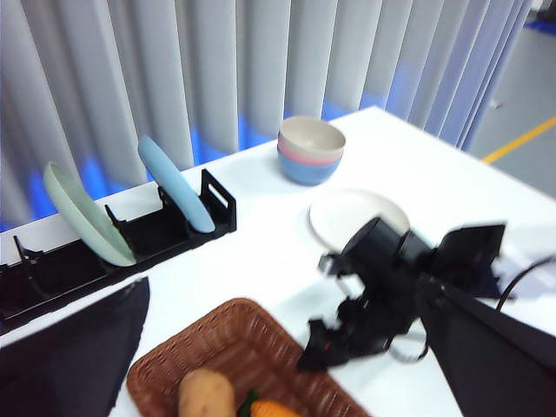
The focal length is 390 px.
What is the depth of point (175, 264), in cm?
71.0
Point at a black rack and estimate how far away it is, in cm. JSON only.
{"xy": [166, 229], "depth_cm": 74.7}
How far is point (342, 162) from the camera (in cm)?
101.2
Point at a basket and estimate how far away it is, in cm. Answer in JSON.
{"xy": [235, 340], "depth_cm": 58.9}
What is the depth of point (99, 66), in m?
0.694
